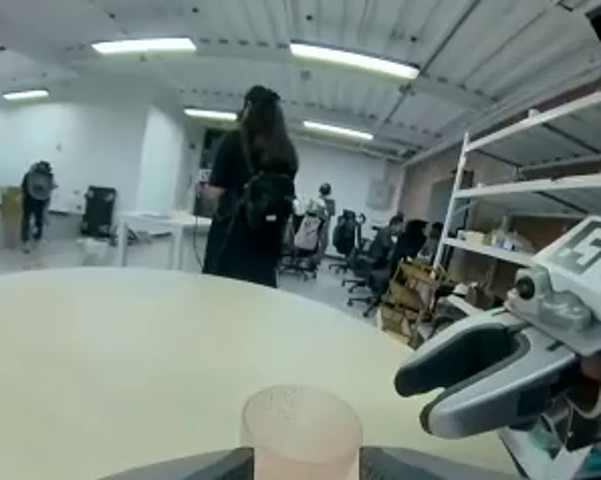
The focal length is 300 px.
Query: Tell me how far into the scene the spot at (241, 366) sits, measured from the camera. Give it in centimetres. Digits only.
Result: 43.3
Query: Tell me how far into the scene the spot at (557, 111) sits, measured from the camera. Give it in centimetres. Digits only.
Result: 138.5
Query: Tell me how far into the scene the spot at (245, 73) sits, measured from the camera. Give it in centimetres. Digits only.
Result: 444.2
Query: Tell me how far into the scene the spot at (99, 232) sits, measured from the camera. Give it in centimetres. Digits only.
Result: 473.7
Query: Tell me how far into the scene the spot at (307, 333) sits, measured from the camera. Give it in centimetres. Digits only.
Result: 59.4
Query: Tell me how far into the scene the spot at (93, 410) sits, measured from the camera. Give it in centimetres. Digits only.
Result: 26.7
